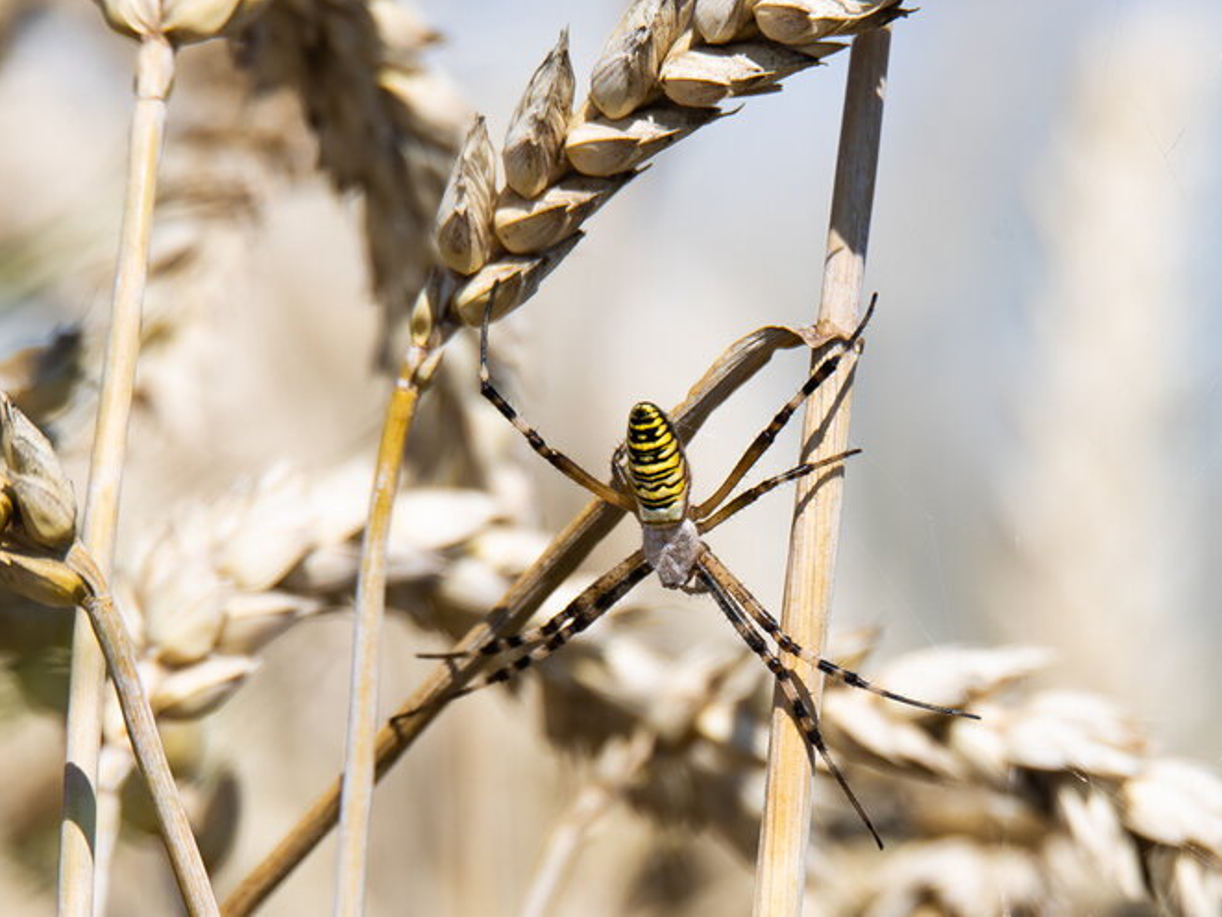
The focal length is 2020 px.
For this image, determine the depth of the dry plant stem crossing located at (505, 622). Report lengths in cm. 14.9
